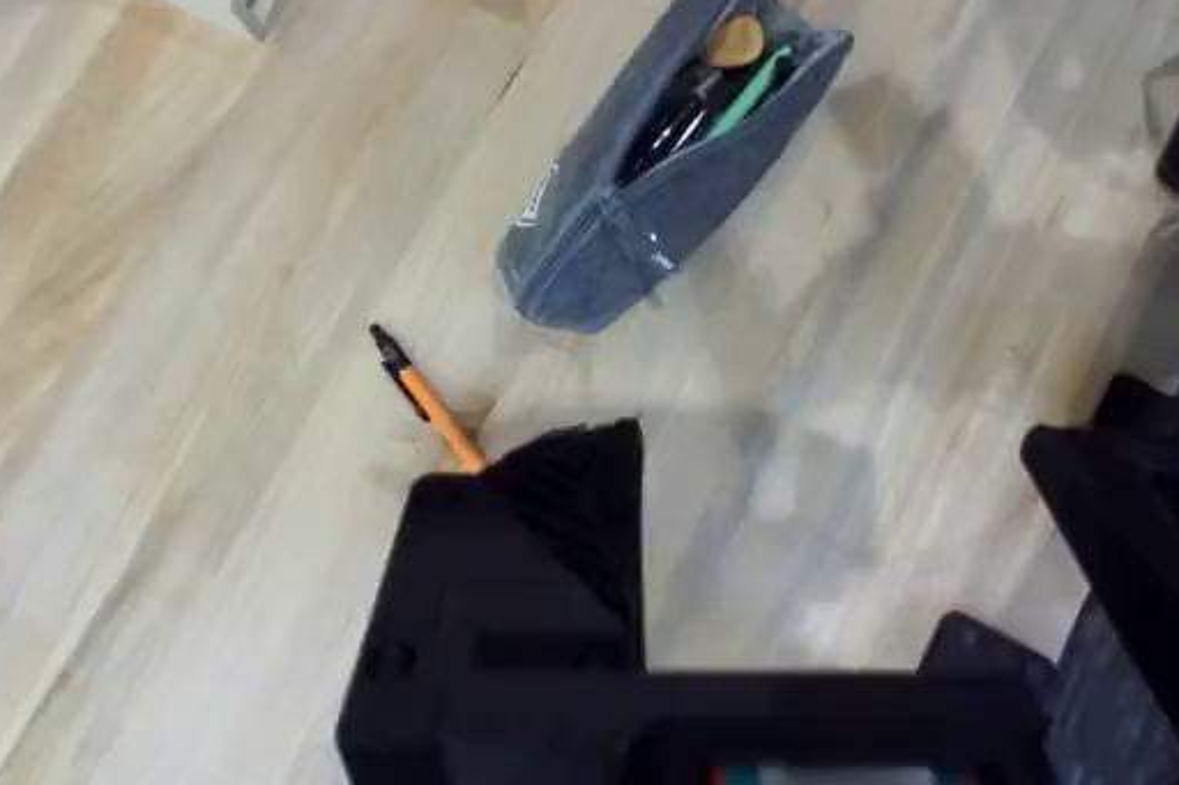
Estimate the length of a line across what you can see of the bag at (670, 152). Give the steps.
True size ≈ 23.4 cm
Edges: (542, 323), (781, 5)
Apparent size = √((781 - 542)² + (323 - 5)²) = 398 px
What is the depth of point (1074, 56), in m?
0.53
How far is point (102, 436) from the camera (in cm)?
47.7
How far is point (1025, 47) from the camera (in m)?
0.53
